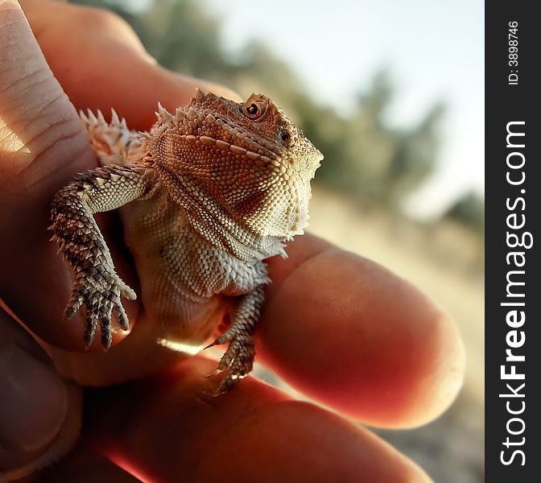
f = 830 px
Query: Give the depth of the lizard at (187,217) relative to the camera. Answer in m.
Result: 0.104 m
Query: How far apart are the lizard at (187,217) and the point at (262,340) in real space, point to point? Answer in m.
Result: 0.031 m
Query: Say the depth of the point at (90,229). Answer in m.
Result: 0.095 m
